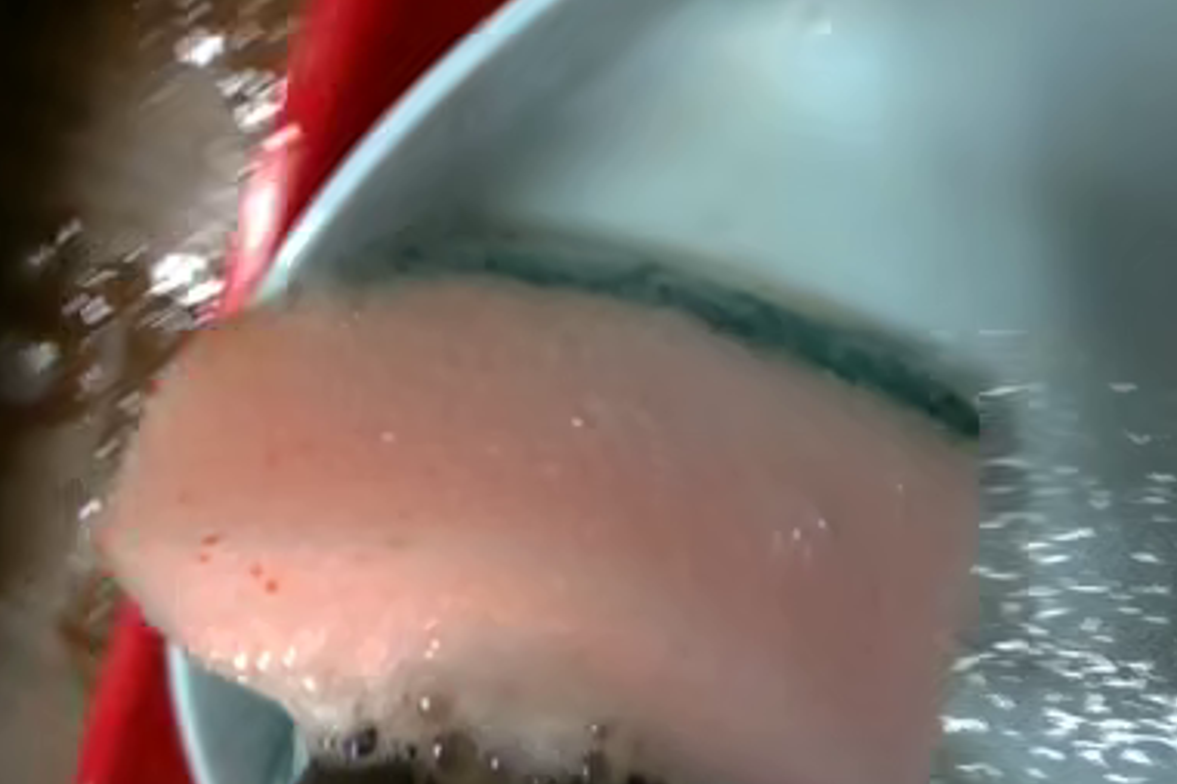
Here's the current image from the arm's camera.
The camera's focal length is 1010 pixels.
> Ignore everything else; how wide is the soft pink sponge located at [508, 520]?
1.3 in
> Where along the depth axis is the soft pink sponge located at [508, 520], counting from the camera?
2.8 in
